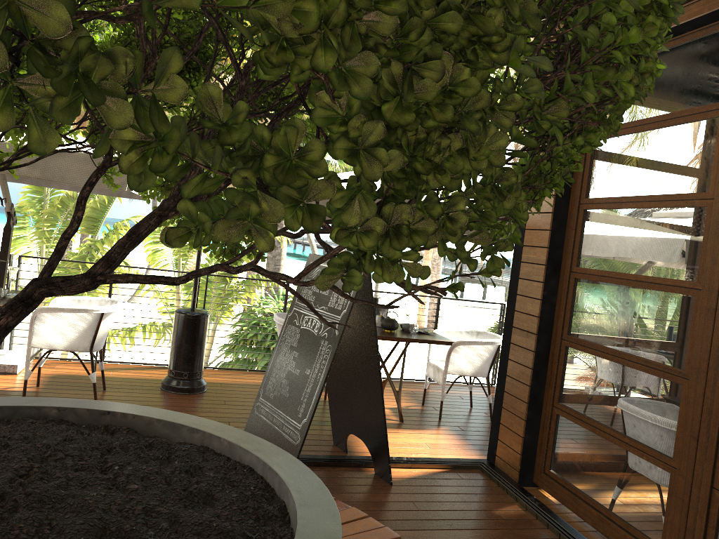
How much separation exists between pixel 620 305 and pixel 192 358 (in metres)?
3.58

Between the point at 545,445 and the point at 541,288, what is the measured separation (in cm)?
105

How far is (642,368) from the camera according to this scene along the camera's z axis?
339 centimetres

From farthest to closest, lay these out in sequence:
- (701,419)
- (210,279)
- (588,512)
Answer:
(210,279), (588,512), (701,419)

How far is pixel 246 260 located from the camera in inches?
436

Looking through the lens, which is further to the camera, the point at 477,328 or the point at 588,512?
the point at 477,328

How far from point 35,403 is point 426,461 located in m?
2.95

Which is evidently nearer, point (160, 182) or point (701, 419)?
point (160, 182)

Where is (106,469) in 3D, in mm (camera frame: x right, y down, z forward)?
(-685, 575, 1684)

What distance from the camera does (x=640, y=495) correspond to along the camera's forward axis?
332cm

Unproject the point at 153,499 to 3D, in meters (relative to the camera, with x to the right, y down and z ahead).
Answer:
(-0.51, 0.59, 1.53)

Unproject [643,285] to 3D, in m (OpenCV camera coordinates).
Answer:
(1.58, 0.15, 3.45)

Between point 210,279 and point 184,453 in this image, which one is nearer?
point 184,453

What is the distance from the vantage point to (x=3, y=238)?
567 cm

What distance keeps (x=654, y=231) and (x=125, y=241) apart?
3.00 meters

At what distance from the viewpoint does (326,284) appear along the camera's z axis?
0.61 m

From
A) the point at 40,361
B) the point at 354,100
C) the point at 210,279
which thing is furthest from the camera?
the point at 210,279

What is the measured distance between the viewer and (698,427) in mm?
2980

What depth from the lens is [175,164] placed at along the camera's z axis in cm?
38

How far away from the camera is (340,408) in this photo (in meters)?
4.42

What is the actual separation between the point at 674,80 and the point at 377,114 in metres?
3.48

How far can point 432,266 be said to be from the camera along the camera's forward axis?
2427cm

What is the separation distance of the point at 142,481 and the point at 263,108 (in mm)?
1403
